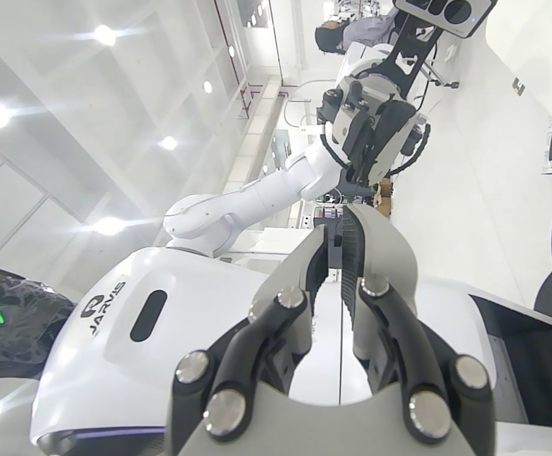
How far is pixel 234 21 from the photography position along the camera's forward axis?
6461 millimetres

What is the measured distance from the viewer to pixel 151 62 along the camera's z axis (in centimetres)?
496.9

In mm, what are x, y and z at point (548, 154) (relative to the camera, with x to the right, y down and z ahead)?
(1121, -302, 894)

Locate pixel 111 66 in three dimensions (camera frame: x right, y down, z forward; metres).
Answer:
(-2.325, -2.388, 4.518)

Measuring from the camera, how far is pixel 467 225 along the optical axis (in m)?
1.66

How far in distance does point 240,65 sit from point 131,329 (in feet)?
25.58

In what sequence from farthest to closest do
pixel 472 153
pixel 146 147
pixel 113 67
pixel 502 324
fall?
pixel 146 147 > pixel 113 67 > pixel 472 153 > pixel 502 324

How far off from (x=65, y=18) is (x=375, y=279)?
214.06 inches

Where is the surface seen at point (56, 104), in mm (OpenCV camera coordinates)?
(-2673, -1574, 4050)

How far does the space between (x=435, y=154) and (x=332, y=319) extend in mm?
2555

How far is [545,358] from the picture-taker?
1.522ft

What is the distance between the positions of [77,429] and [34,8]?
507.6cm

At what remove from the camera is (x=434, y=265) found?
223.6 cm

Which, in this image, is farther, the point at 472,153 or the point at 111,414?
the point at 472,153

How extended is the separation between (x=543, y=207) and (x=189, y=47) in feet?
20.64

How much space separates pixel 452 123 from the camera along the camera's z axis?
195.6 cm

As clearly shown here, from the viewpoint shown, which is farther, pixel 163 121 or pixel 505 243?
pixel 163 121

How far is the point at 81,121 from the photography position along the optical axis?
4.31 meters

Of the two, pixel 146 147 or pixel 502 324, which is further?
pixel 146 147

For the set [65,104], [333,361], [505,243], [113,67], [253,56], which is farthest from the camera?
[253,56]

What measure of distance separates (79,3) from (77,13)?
0.13 m

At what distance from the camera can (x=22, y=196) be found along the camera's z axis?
13.301 ft

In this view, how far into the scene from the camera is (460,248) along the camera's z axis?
1748 millimetres
